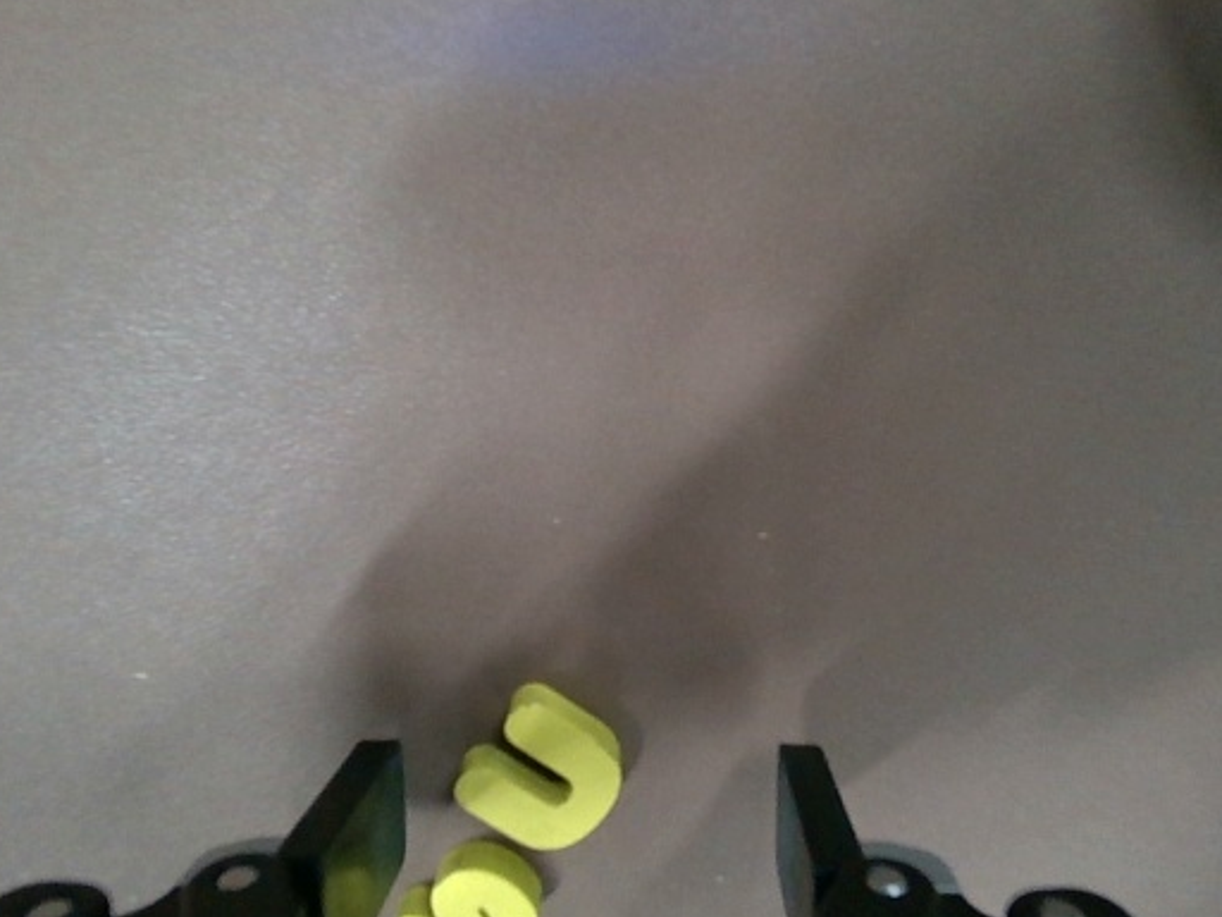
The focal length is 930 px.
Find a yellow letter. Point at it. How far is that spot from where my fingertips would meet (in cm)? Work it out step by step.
Where the fingertips would meet: at (596, 786), depth ≈ 16.4 cm
Yellow letter: at (547, 815), depth ≈ 15.5 cm
Ahead = object depth - fingertip depth = 15.5 - 16.4 = -0.9 cm
Right of the fingertips ≈ -0.8 cm
Down from the fingertips ≈ 0.2 cm
Straight-line distance = sqrt(ahead^2 + right^2 + down^2) = sqrt((-0.9)^2 + (-0.8)^2 + 0.2^2) = 1.2 cm
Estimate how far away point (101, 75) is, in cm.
13.1
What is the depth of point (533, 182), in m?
0.138
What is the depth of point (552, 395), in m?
0.146
